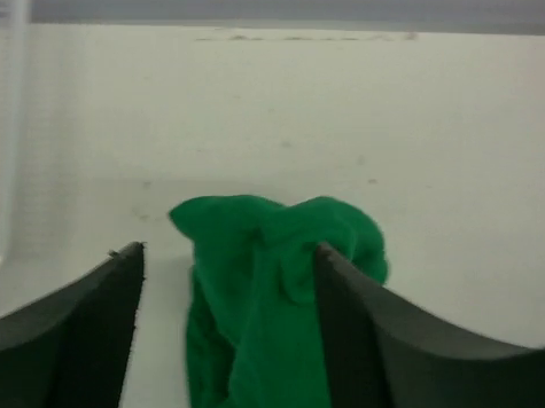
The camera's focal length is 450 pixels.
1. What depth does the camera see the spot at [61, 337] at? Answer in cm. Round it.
About 8 cm
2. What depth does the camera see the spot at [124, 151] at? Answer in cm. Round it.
About 48 cm
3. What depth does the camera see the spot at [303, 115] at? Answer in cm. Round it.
About 53 cm
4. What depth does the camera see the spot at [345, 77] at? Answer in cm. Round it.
About 56 cm
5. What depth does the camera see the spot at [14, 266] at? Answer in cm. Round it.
About 43 cm
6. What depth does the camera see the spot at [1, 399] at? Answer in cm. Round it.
About 6 cm
